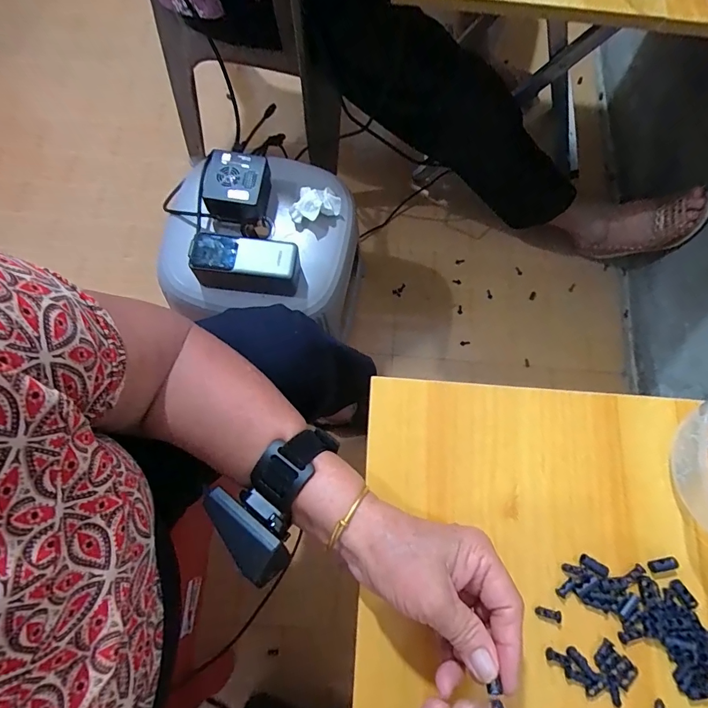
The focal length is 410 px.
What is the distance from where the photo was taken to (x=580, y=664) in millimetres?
273

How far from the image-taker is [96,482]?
20.1 cm

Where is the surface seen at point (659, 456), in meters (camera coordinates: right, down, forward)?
(0.235, 0.078, 0.317)

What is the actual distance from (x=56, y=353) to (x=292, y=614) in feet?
2.205

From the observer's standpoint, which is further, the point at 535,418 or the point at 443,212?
the point at 443,212

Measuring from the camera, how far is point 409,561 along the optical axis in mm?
234

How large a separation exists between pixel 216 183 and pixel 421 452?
41.7 centimetres

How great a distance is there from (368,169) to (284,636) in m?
0.951

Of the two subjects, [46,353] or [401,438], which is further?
[401,438]

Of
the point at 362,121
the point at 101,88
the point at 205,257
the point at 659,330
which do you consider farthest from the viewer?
the point at 101,88

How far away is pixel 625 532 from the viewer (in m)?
0.301

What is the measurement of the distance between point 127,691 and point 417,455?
0.221 metres

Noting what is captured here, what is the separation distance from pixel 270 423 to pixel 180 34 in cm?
67.8

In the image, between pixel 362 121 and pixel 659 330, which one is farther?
pixel 659 330

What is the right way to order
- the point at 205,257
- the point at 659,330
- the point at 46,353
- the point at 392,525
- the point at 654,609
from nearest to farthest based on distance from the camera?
the point at 46,353
the point at 392,525
the point at 654,609
the point at 205,257
the point at 659,330

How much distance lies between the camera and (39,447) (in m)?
0.176

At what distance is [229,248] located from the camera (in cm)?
49.9

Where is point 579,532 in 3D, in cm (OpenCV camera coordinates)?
(16.4, 12.9, 30.0)

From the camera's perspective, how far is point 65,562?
0.624 feet

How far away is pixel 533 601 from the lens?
285 millimetres

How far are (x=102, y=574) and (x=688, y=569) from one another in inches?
14.76

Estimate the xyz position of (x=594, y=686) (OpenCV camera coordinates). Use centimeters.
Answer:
(15.7, 21.7, 27.0)

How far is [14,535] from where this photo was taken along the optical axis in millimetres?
170
